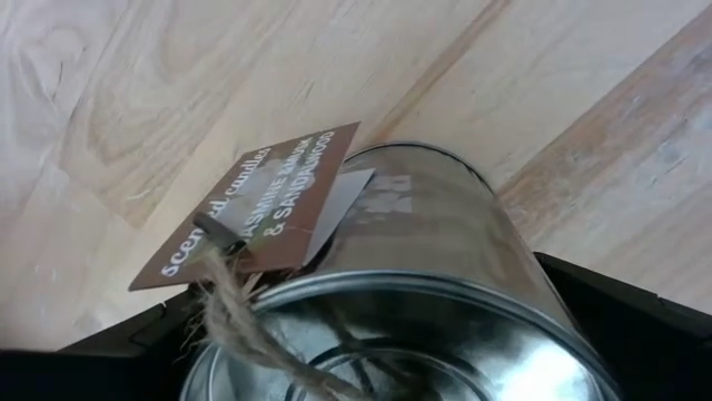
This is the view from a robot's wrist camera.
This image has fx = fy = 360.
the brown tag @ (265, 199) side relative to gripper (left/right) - left
